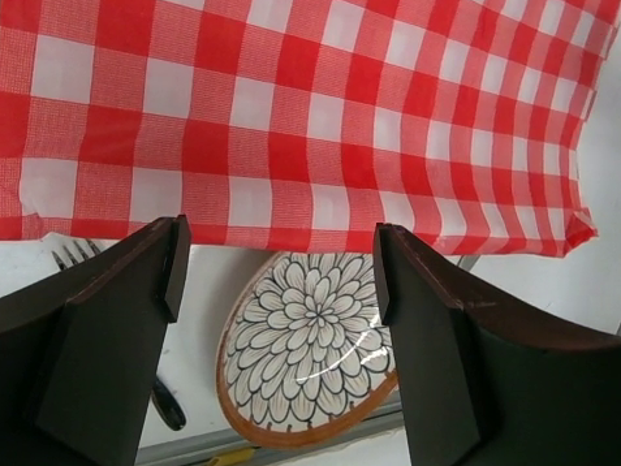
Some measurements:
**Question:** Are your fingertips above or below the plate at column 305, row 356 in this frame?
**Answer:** Above

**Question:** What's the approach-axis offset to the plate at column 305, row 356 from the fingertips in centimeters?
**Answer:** 7.2 centimeters

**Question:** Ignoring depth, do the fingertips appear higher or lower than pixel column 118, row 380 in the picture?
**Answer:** Higher

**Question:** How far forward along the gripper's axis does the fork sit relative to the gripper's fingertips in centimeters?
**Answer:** 2.2 centimeters

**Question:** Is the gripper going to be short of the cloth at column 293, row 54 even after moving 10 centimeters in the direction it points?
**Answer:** Yes

